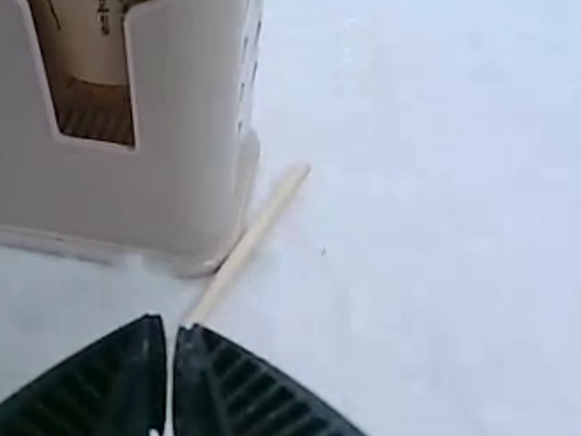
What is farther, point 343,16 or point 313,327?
point 343,16

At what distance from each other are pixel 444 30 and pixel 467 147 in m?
0.064

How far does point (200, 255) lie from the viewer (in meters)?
0.248

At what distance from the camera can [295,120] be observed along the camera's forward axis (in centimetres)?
30.0

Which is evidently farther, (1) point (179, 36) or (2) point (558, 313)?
(2) point (558, 313)

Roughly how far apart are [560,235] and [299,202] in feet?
0.287

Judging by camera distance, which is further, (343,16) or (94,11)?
(343,16)

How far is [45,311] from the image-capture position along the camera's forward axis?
0.242 meters

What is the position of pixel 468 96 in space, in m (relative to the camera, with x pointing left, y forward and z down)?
(-0.068, 0.314, -0.047)

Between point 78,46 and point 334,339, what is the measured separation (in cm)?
11.7

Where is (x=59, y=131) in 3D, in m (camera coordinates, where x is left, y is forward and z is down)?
(0.061, 0.205, -0.023)

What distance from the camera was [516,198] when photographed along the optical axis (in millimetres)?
284

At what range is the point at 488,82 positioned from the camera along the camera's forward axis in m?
0.319

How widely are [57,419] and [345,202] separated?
0.600ft

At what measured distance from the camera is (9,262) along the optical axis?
0.251m

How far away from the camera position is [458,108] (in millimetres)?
309

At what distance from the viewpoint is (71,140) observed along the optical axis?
8.13 inches
